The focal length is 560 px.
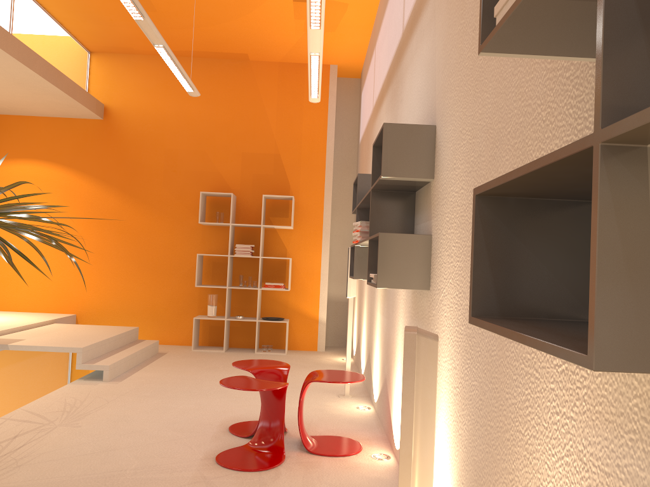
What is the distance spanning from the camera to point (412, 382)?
1.31 meters

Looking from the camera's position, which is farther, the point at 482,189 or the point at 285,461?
the point at 285,461

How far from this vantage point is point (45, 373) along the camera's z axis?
669 cm

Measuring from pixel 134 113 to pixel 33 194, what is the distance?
441cm

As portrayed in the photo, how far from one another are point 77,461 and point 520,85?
2.98 m

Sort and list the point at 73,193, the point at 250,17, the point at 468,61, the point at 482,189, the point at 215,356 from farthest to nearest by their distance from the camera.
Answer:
the point at 73,193 → the point at 215,356 → the point at 250,17 → the point at 468,61 → the point at 482,189

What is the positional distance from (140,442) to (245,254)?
3.76 m

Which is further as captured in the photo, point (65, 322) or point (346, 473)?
point (65, 322)

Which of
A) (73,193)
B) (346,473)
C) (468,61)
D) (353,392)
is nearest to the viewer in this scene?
(468,61)

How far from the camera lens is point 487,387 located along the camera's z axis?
174 cm

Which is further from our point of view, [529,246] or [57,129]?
[57,129]

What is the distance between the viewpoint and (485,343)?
1784 millimetres

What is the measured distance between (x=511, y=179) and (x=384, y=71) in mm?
4310

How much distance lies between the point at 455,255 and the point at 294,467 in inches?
67.3

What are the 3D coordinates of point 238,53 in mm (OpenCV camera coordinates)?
(-1130, -2479, 7339)

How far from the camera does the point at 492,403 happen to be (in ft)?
5.57

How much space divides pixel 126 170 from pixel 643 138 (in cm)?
755

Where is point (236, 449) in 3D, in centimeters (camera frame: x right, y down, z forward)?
(-54, 125, 342)

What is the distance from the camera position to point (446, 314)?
2.32m

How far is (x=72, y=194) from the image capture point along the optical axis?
24.5ft

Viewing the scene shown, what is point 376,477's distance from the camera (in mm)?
3086

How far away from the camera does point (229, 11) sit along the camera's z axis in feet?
20.0

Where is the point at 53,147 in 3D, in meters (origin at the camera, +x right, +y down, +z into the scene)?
(-3.60, -1.28, 7.47)
